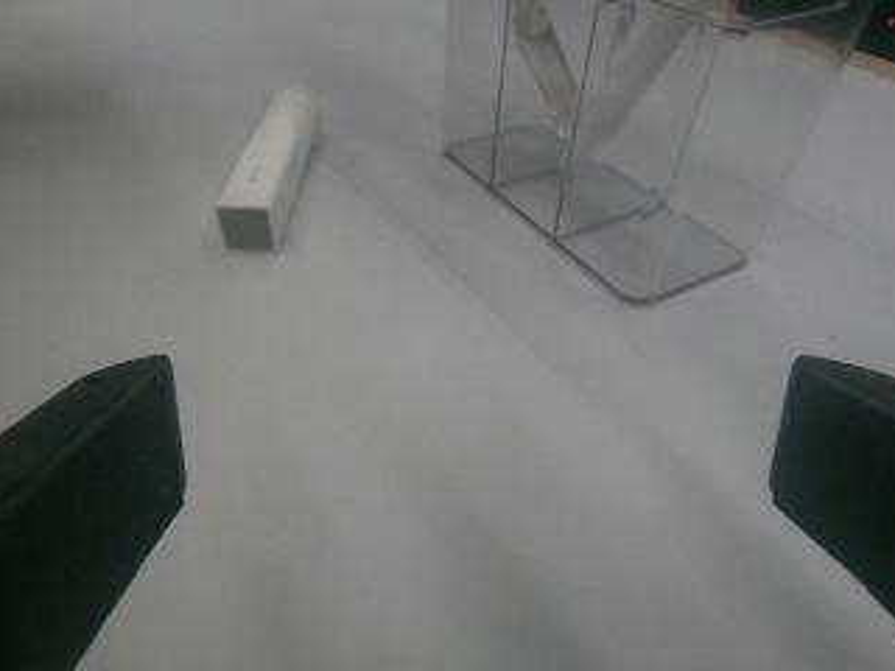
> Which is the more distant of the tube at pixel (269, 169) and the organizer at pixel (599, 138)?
the tube
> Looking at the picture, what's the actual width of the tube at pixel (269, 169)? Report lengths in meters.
0.023 meters
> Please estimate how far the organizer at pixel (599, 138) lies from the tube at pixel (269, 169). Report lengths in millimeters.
114 millimeters
